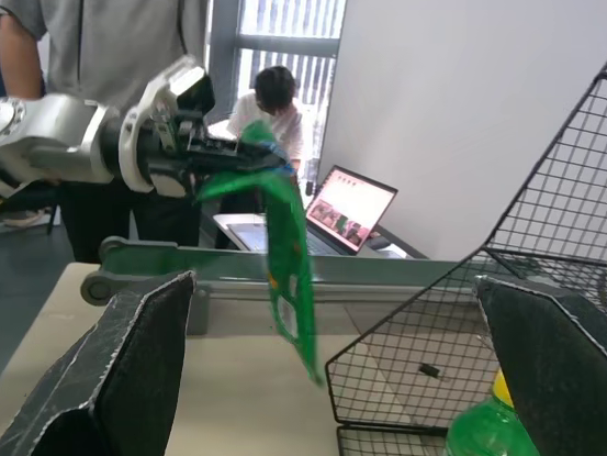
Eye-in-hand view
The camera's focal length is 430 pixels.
- Compute the depth difference, pixel (300, 403) minus pixel (546, 444).
- 340 millimetres
- From where this photo was taken, how far away is the laptop at (346, 207)?
- 1215 millimetres
- Next, the distance between the laptop at (346, 207) and pixel (66, 321).
- 844 millimetres
- How far are pixel (546, 444) and pixel (82, 365) from each other?
- 80 millimetres
- How far does the camera sit from pixel (10, 103)?
- 322 millimetres
- Taking 680 millimetres as the threshold, is pixel (149, 125) beyond it from the camera? Answer yes or no.
- no
- Between pixel (160, 86) and pixel (82, 365), what's closest to the camera?
- pixel (82, 365)
- distance from camera to pixel (66, 321)?
- 484 millimetres
